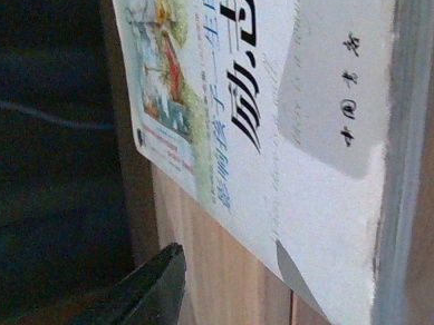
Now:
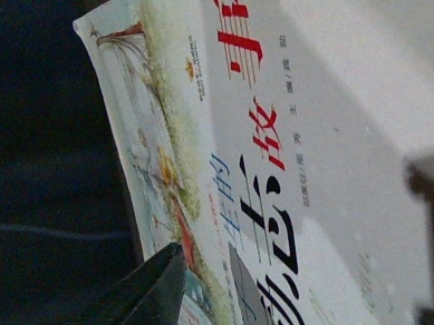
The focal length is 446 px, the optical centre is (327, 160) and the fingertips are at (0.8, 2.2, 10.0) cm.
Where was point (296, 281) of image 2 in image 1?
[254, 53]
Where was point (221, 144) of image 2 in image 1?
out of view
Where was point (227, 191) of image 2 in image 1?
[210, 3]
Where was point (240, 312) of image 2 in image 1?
[212, 111]
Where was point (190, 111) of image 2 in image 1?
out of view
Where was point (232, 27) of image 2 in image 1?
out of view
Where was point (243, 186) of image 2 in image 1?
out of view
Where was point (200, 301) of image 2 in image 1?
[179, 126]
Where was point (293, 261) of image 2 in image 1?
[254, 36]
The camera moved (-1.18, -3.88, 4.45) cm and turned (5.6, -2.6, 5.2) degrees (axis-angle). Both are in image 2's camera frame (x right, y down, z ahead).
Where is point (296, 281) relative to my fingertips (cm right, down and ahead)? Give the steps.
Match in image 1: (254, 53)
Lens distortion: small
Corrected for the turn = (254, 53) rotated by (-5.6, 2.6, -5.2) degrees = (269, 105)
Parallax in y = 105 − 281 = -176 px
Pixels from centre = 105 − 160 = -55 px
Depth = (focal length × move down − pixels from centre × move ahead) ÷ parallax = (446 × (-3.88) − (-55) × 4.45) ÷ (-176) = (-1730.48 − (-244.75)) ÷ (-176) = -1485.73 ÷ (-176) = 8.4 cm
Right of the camera = (x − centre x) × depth ÷ focal length = (296 − 327) × 8.4 ÷ 446 = -0.6 cm
Down from the camera = (y − centre y) × depth ÷ focal length = (281 − 160) × 8.4 ÷ 446 = 2.3 cm
From the fingertips = (right, down, depth) − fingertips = (-0.6, 2.3, 8.4) − (0.8, 2.2, 10.0) = (-1.4, 0.1, -1.6) cm
Would the fingertips close on that exact spot? yes
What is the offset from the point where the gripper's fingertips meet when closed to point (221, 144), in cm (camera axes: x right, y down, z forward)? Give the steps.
Match in image 1: out of view, so can't triangulate
Estimated depth ≈ 10.8 cm
Right of the camera = (x − centre x) × depth ÷ focal length = (221 − 327) × 10.8 ÷ 446 = -2.6 cm
Down from the camera = (y − centre y) × depth ÷ focal length = (144 − 160) × 10.8 ÷ 446 = -0.4 cm
From the fingertips = (right, down, depth) − fingertips = (-2.6, -0.4, 10.8) − (0.8, 2.2, 10.0) = (-3.4, -2.6, 0.8) cm
Would the fingertips close on that exact spot? no
